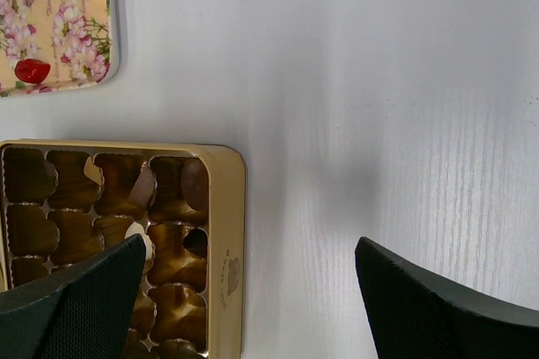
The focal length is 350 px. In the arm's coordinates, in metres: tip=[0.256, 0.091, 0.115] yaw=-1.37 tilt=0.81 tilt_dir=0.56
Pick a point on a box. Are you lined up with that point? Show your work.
Box: at (72, 196)
Where the gripper would land, going straight down: (300, 211)
Error right in the picture ≈ -0.166 m
Error up in the picture ≈ 0.007 m
Picture right, in the arm's axes = (cos(yaw), sin(yaw)) = (cos(-1.37), sin(-1.37)) = (0.199, -0.980)
Picture up, in the arm's axes = (-sin(yaw), cos(yaw)) = (0.980, 0.199)
Move = error right * picture right + error up * picture up = -0.166 * (0.199, -0.980) + 0.007 * (0.980, 0.199) = (-0.026, 0.164) m
Goal = tip + move = (0.256, 0.091) + (-0.026, 0.164) = (0.230, 0.255) m
Length of the move = sqrt((-0.026)^2 + 0.164^2) = 0.166 m
Lined up (within 0.02 m)? 0.166 >= 0.02, so no
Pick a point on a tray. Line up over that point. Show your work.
Tray: at (62, 29)
Where the gripper would land, going straight down: (300, 211)
Error right in the picture ≈ -0.197 m
Error up in the picture ≈ 0.139 m
Picture right, in the arm's axes = (cos(yaw), sin(yaw)) = (cos(-1.37), sin(-1.37)) = (0.199, -0.980)
Picture up, in the arm's axes = (-sin(yaw), cos(yaw)) = (0.980, 0.199)
Move = error right * picture right + error up * picture up = -0.197 * (0.199, -0.980) + 0.139 * (0.980, 0.199) = (0.097, 0.221) m
Goal = tip + move = (0.256, 0.091) + (0.097, 0.221) = (0.353, 0.312) m
Length of the move = sqrt(0.097^2 + 0.221^2) = 0.241 m
Already lined up (within 0.02 m)? 0.241 >= 0.02, so no
